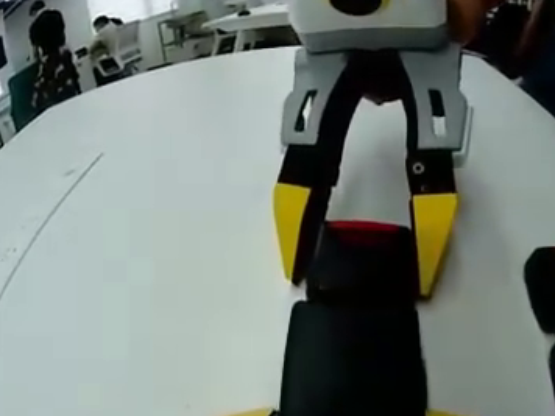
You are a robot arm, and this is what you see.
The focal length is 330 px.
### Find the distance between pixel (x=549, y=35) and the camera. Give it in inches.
About 23.5 inches from the camera.

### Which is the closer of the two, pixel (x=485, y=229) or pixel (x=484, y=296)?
Pixel (x=484, y=296) is closer to the camera.

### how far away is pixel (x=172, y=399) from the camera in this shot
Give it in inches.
Approximately 5.1 inches.

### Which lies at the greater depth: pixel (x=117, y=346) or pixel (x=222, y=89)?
That's pixel (x=222, y=89).

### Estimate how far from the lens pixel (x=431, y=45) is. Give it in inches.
The depth is 5.8 inches.

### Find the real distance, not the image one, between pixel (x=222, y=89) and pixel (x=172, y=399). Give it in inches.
About 16.9 inches, straight-line.

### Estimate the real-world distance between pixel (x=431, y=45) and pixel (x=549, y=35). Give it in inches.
roughly 35.1 inches

